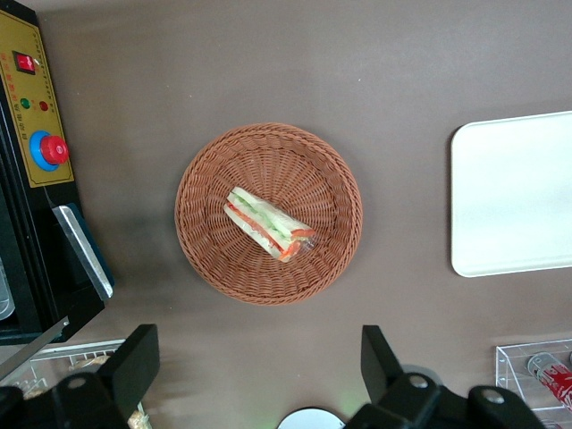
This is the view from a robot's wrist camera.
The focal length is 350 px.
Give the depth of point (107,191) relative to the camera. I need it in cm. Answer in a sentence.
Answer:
It's 59.1 centimetres away.
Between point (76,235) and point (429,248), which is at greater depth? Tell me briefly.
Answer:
Probably point (429,248).
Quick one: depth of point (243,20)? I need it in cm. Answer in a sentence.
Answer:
It's about 52.2 centimetres away.
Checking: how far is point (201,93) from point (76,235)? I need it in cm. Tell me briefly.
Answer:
Somewhere around 28.4 centimetres.
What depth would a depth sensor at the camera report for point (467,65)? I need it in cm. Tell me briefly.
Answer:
53.1 centimetres from the camera.
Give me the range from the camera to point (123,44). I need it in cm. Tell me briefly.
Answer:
53.3 centimetres from the camera.
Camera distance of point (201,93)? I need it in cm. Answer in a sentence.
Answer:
Its depth is about 54.9 centimetres.
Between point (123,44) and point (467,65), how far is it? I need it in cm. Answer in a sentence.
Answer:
That's roughly 53.3 centimetres.
